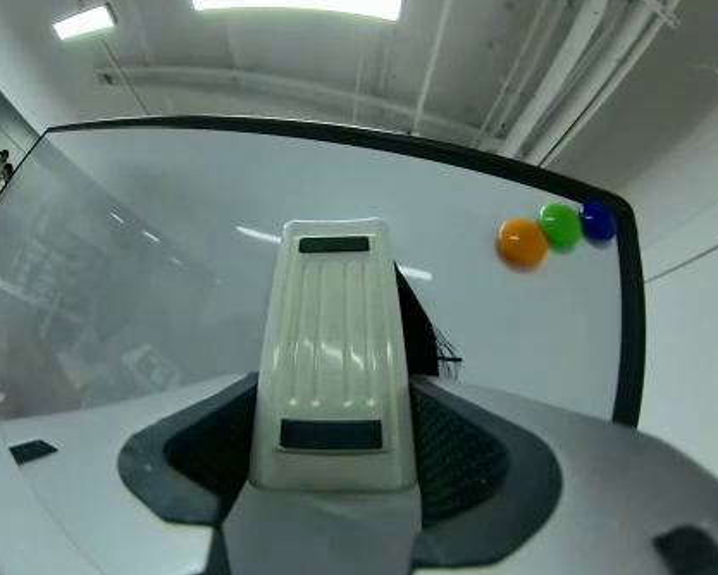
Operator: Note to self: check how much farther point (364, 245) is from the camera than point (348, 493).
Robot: Around 0.039 meters
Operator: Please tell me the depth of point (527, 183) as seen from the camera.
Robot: Around 0.161 meters
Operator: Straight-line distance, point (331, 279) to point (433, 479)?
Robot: Around 0.079 meters
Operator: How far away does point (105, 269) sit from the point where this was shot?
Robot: Around 0.166 meters
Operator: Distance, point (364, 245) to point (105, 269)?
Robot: Around 0.226 meters
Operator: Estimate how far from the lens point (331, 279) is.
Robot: Around 0.106 meters
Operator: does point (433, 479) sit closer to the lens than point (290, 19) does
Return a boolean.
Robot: True
